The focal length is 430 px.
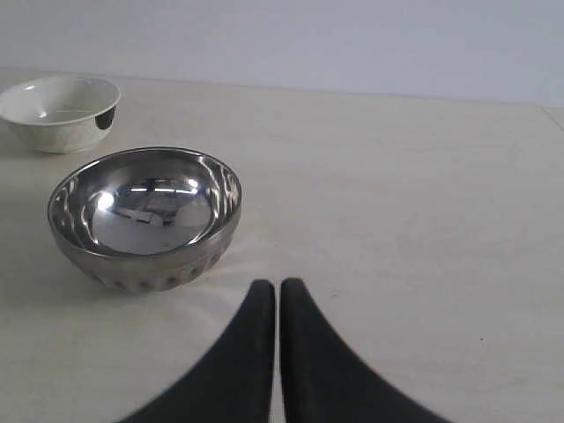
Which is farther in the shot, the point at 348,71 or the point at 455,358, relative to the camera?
the point at 348,71

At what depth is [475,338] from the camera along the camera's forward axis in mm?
320

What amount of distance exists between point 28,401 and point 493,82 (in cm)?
68.4

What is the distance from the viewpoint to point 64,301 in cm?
32.2

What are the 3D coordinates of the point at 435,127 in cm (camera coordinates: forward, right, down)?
(60.1, 21.3, -9.2)

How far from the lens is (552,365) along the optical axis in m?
0.31

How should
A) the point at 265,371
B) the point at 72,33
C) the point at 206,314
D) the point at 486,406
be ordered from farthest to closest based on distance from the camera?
the point at 72,33 > the point at 206,314 > the point at 486,406 > the point at 265,371

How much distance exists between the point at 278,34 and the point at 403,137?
0.23 meters

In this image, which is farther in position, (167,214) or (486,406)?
(167,214)

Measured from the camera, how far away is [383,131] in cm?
58.1

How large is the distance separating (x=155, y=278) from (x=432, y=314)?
0.21 meters

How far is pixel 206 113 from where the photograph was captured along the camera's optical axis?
589 mm

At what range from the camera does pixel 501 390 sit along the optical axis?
0.944 feet

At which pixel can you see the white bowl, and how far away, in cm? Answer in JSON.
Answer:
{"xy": [61, 111], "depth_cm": 53.6}

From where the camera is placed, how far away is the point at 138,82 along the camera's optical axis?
0.66m

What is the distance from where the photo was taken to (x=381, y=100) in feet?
2.18

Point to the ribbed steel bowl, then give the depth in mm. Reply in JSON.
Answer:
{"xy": [145, 217], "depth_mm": 393}

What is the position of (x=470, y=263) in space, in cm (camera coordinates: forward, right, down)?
(38.5, 16.7, 6.1)

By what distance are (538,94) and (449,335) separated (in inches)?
20.12
